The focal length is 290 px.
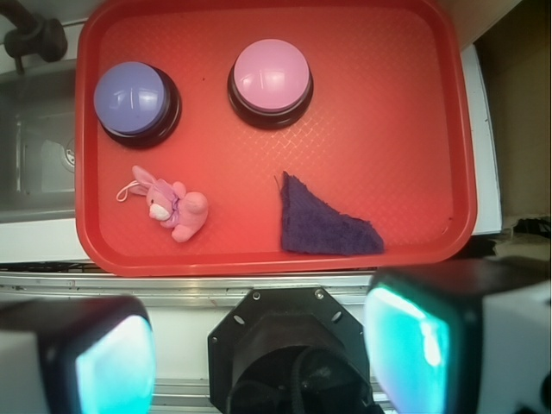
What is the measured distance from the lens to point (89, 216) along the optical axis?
0.910 feet

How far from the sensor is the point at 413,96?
0.298 metres

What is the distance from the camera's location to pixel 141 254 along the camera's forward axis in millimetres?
287

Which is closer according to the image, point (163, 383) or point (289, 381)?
point (289, 381)

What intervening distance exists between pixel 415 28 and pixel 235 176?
0.868 ft

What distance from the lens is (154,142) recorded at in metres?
0.285

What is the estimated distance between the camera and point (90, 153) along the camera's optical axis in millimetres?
283

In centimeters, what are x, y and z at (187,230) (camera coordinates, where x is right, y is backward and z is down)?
(-6.9, -26.5, 1.8)

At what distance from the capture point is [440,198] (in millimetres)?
292

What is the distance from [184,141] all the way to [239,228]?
0.348ft

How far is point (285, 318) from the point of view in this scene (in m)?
0.252

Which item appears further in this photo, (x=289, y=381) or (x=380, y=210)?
(x=380, y=210)

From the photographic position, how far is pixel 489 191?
0.297 m

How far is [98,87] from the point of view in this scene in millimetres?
260

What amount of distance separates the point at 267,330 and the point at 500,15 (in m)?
0.368

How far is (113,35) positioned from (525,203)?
0.478 metres

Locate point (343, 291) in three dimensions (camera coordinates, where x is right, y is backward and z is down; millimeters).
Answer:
(80, -278, 80)

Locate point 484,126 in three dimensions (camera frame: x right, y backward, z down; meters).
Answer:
(0.251, -0.302, -0.096)

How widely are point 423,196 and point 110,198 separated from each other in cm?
32.4

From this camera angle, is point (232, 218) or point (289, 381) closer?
point (289, 381)

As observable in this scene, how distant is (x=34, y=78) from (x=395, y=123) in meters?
0.402
